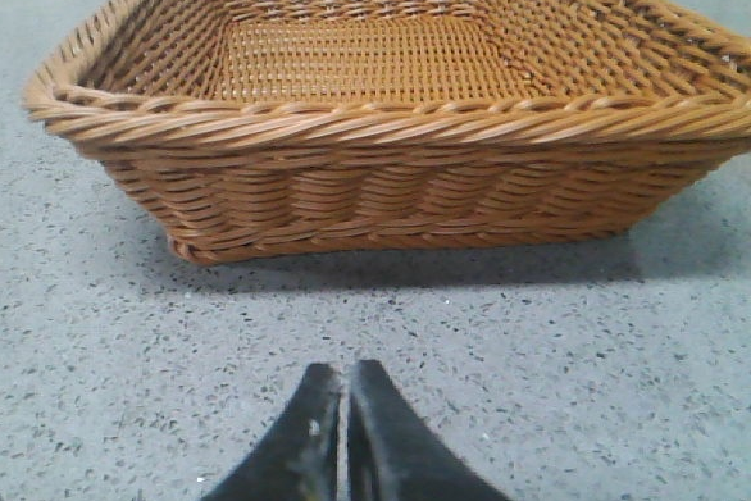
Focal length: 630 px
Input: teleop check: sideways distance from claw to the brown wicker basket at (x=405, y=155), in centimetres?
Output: right: 2.0
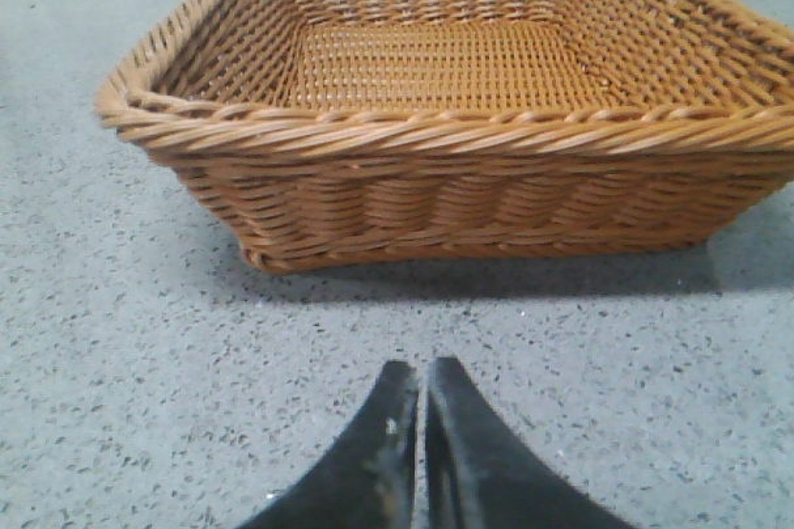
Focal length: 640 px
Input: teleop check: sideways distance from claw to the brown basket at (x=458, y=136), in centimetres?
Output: right: 1.2
